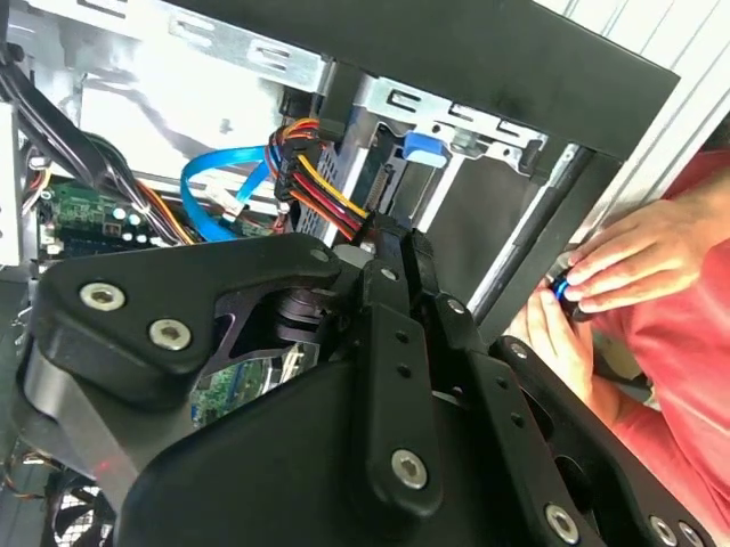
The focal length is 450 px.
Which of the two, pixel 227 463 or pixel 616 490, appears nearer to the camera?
pixel 227 463

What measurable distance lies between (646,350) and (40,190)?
74.9cm

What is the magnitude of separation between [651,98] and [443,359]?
5.69 inches

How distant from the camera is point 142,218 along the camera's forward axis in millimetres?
316

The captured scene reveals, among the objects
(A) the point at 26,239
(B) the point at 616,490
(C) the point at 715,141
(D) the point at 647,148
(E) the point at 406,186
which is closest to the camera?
(B) the point at 616,490

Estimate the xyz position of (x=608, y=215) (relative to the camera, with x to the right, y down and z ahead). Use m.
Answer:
(0.254, -0.056, 0.466)

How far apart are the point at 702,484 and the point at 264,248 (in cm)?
74.1

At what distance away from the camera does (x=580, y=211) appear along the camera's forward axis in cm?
20.2

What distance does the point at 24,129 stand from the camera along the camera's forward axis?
17.1 cm

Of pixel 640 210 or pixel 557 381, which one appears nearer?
pixel 557 381

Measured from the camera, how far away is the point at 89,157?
0.620 ft

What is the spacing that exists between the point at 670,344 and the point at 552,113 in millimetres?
607

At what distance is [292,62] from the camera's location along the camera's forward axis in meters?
0.14

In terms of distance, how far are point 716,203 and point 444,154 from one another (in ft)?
1.41

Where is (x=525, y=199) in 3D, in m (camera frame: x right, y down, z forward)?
(0.075, -0.032, 0.209)

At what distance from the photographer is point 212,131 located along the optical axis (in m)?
0.31

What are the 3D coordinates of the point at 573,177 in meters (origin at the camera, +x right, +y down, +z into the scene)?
(0.090, -0.040, 0.193)

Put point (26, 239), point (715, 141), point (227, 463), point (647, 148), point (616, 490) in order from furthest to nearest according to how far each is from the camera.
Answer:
point (715, 141), point (647, 148), point (26, 239), point (616, 490), point (227, 463)

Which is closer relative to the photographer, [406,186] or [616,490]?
[616,490]

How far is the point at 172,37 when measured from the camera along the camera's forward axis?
0.13 m

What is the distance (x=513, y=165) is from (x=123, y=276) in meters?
0.17

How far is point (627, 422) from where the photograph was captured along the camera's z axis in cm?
69.9

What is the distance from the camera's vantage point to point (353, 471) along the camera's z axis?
0.07 m
